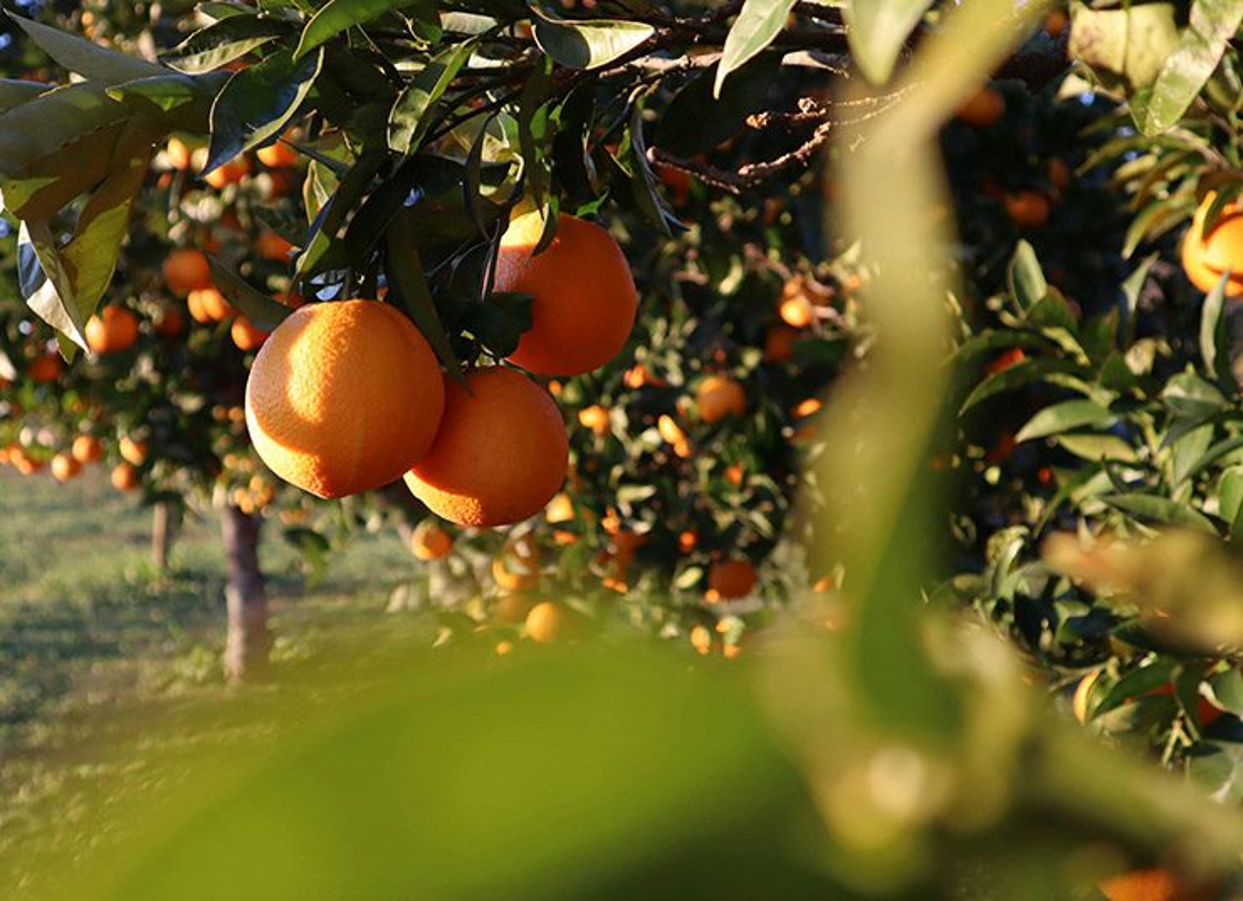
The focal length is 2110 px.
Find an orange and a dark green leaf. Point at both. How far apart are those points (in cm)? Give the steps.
Orange: at (343, 397), depth ~ 79.1 cm
Dark green leaf: at (259, 105), depth ~ 78.0 cm
Offset in the image plane ~ 11.2 cm
Depth offset = 79.1 - 78.0 = 1.1 cm
Total distance = sqrt(offset in the image plane**2 + depth offset**2) = sqrt(11.2**2 + 1.1**2) = 11.3 cm
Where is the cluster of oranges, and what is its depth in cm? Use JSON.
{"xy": [434, 417], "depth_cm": 82.5}
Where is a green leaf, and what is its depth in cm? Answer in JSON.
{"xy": [417, 289], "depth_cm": 82.8}
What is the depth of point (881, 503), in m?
0.397
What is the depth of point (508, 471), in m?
0.834
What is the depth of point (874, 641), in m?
0.397
